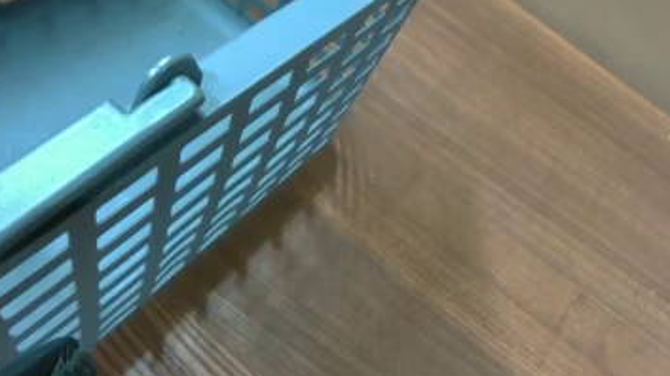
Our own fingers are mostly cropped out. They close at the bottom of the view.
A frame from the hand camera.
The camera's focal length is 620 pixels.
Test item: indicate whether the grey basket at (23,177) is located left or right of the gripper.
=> left
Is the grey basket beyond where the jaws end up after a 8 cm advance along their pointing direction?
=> no
